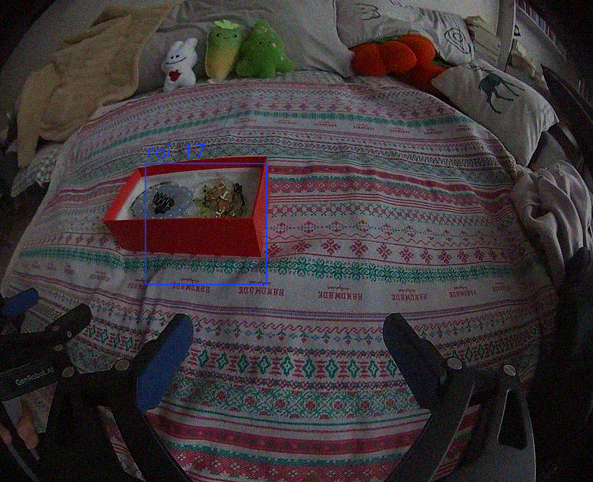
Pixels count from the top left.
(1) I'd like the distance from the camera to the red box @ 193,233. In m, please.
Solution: Approximately 0.201 m.
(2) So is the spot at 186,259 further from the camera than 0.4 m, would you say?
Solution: nope
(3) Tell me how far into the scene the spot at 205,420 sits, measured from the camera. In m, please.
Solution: That's 0.130 m.
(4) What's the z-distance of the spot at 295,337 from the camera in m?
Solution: Somewhere near 0.184 m.
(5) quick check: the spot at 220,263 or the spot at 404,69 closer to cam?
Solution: The spot at 220,263 is nearer the lens.
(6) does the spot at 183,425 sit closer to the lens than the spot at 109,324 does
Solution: yep
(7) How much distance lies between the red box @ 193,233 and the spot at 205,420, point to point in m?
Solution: Best guess: 0.164 m.
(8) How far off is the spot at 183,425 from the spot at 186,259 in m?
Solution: 0.158 m or so.
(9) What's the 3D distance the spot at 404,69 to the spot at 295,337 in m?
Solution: Looks like 0.840 m.
